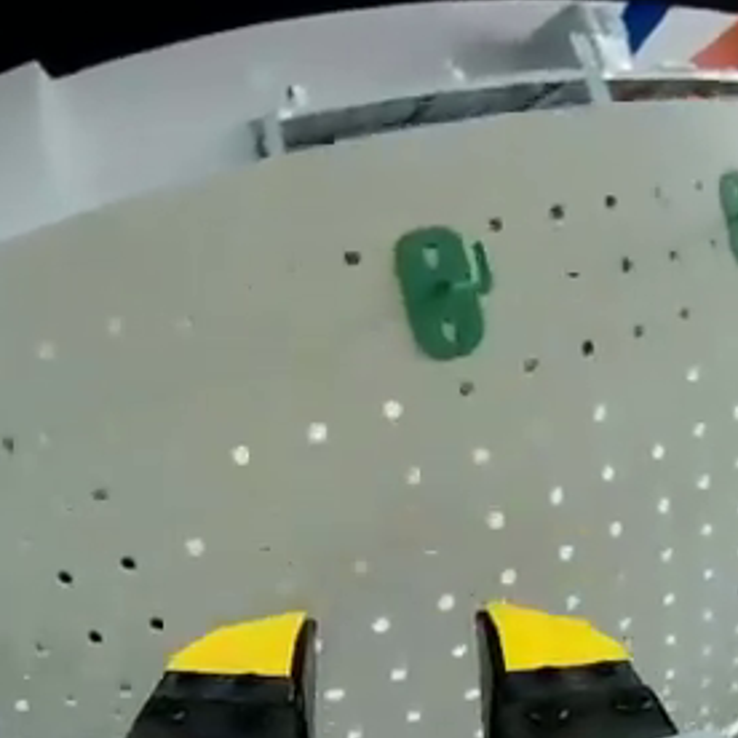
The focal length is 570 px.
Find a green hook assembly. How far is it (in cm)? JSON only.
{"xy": [445, 282], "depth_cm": 18.8}
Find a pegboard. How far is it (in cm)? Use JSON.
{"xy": [153, 423], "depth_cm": 17.0}
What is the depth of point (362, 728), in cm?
19.3
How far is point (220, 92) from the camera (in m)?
2.504
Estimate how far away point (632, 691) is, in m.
0.068
